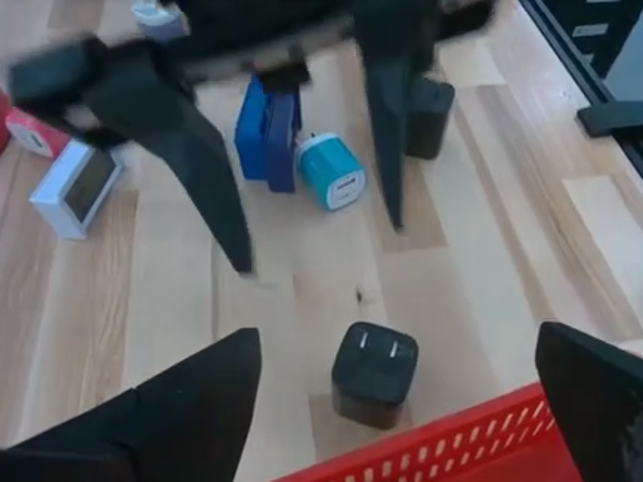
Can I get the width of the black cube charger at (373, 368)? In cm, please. 3.2 cm.
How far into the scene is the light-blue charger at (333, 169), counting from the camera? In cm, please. 27.1 cm.
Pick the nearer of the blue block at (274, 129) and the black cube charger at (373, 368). The black cube charger.
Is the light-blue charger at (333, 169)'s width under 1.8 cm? No.
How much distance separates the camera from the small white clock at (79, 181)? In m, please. 0.262 m.
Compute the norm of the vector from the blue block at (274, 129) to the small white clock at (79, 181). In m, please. 0.111 m.
